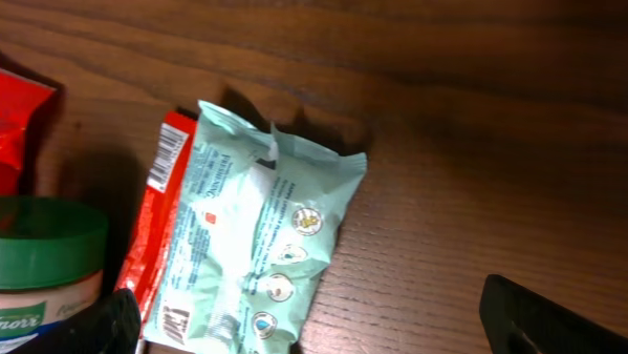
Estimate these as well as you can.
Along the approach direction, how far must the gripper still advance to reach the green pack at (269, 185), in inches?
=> Roughly 2.3 inches ahead of the tips.
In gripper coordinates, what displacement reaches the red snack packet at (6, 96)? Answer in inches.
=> Move 6.5 inches to the left, 1.6 inches up and 4.7 inches forward.
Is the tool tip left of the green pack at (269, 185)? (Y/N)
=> N.
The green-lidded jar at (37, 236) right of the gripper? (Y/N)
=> N.
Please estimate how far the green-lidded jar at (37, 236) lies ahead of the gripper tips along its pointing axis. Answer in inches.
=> 2.2 inches forward.
